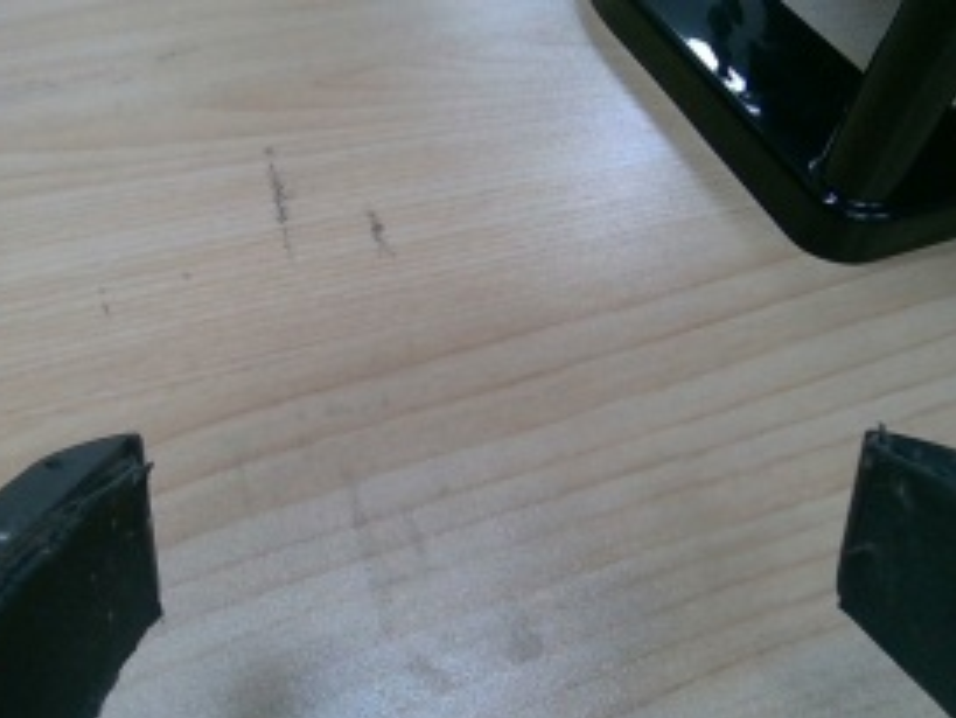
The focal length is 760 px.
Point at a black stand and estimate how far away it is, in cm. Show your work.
Pixel: (880, 169)
Edges: (875, 50), (875, 257)
Size in the image = 257 - 50 = 207 px
True size ≈ 4.2 cm
Distance = focal length × true size / size in the image = 760 × 4.2 / 207 = 15.4 cm
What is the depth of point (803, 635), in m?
0.120
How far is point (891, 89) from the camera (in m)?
0.143
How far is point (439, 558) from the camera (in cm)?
12.9
